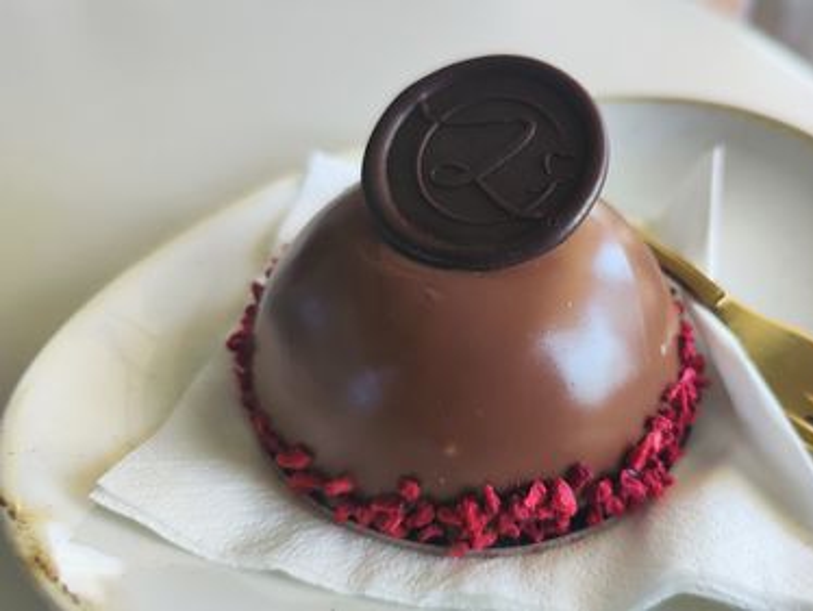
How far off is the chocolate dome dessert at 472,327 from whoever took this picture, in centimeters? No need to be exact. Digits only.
26
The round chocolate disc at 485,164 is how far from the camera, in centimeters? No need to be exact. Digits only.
27
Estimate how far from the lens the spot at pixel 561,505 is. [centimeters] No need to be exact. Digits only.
27
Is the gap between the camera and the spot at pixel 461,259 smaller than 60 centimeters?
Yes.
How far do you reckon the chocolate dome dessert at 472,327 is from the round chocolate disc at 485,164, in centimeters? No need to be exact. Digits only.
3
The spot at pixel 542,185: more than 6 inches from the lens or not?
Yes.
